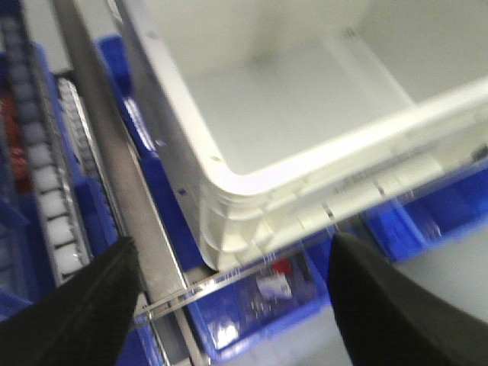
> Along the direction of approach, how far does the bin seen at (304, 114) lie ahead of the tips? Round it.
Approx. 41 cm.
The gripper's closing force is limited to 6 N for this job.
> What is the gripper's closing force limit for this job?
The closing force limit is 6 N.
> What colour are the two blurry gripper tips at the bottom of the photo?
They are black.
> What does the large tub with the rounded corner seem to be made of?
It seems to be made of plastic.
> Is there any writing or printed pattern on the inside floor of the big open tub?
No, the inside floor of the tub looks plain and unmarked.
